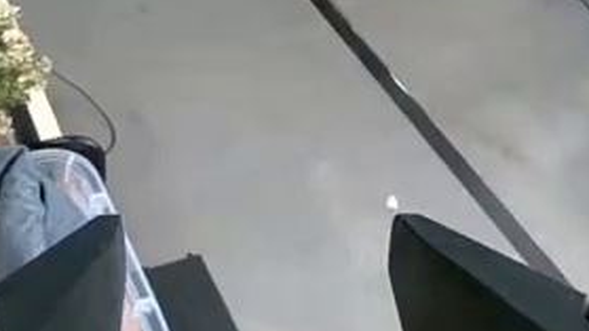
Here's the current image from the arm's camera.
- Give me the direct distance from the point at (450, 323) to the point at (490, 102). In feet, please. Return JSON.
- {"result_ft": 7.7}
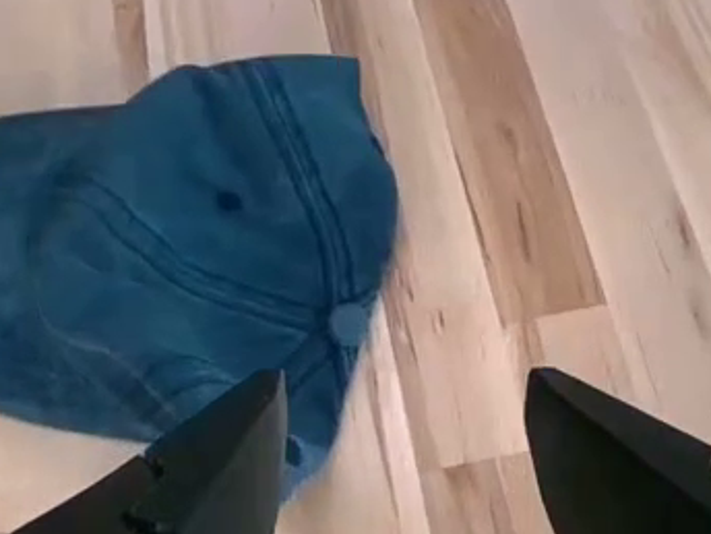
- Give me the direct distance from the point at (149, 400) to the point at (323, 25). In feet, please. Return JSON.
- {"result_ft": 0.7}
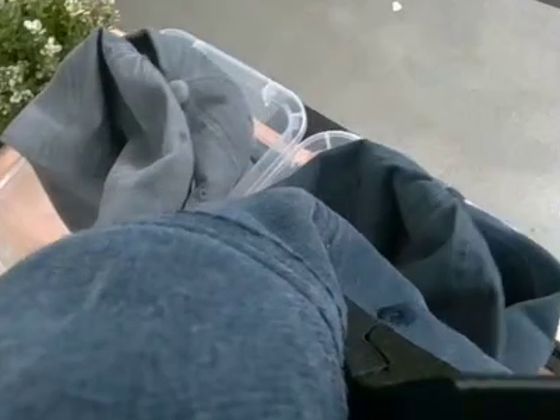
- Give me the direct distance from the point at (529, 105) to the point at (310, 84). In feet, please. Return JSON.
- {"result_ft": 2.3}
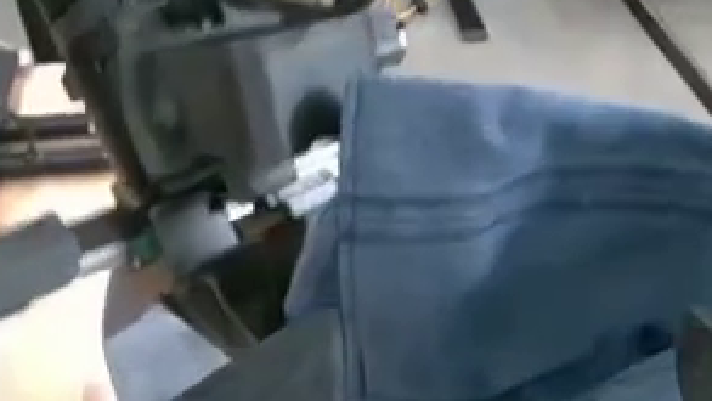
- Give me the direct distance from the point at (52, 161) to the point at (535, 27). In feet, please. Return JSON.
- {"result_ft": 7.2}
